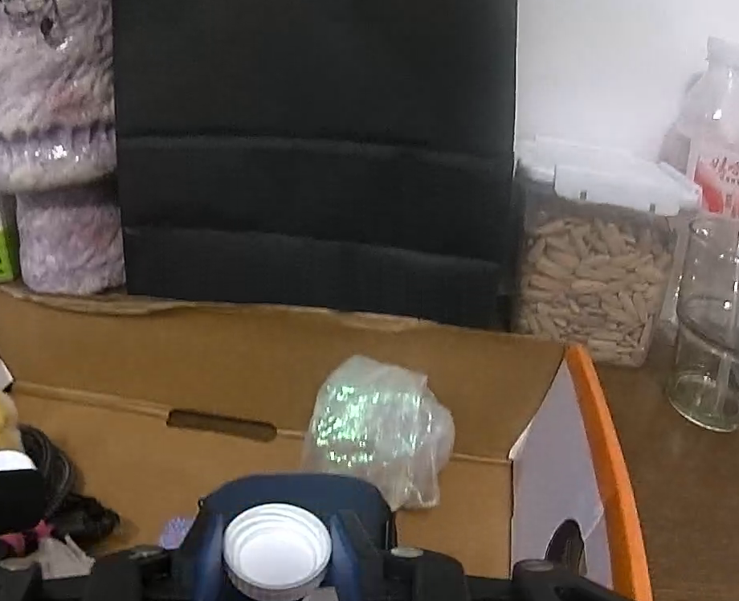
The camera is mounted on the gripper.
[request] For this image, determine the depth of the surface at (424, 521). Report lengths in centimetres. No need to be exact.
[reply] 24
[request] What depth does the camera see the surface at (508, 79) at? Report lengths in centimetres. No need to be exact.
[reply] 30
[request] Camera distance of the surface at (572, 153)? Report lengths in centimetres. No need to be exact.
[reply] 37
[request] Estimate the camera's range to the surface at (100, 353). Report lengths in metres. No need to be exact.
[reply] 0.29
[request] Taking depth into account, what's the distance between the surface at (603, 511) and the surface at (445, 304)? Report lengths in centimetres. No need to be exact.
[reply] 21
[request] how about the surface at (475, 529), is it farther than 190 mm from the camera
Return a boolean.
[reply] true
